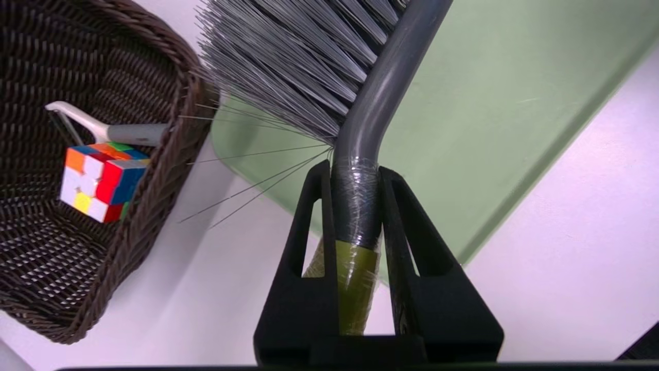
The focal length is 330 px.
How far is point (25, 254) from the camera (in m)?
0.339
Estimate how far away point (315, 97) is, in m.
0.126
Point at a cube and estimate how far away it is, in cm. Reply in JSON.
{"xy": [98, 181], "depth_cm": 29.1}
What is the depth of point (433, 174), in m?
0.289
